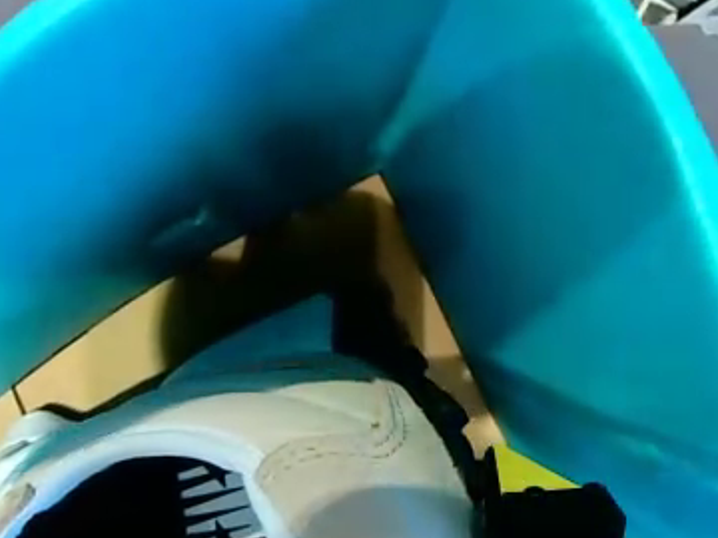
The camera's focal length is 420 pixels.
If I'm looking through this camera, how far away is pixel (178,242)?
A) 2.2 inches
B) 3.4 inches
C) 5.2 inches
D) 1.4 inches
Answer:
C
How far off is pixel (573,264) from whoever took this picture?
A) 2.6 inches
B) 5.1 inches
Answer:
A
Estimate the real-world distance between pixel (573,264) and pixel (178,242).
A) 20.3 inches
B) 2.2 inches
C) 4.6 inches
D) 9.7 inches
Answer:
C
How far is pixel (272,238) from where the picture was taken?
A) 6.5 inches
B) 10.3 inches
Answer:
A
What's the distance between pixel (212,315) and pixel (236,287)?
Answer:
0.6 inches
Find the distance between pixel (236,287) and the camera.
A) 20.6 inches
B) 6.4 inches
C) 11.5 inches
Answer:
B
What's the camera depth reading for pixel (266,130)?
A) 3.5 inches
B) 2.2 inches
C) 1.3 inches
Answer:
A
What's the range from the camera to pixel (543,176)?
A) 2.5 inches
B) 3.9 inches
Answer:
A
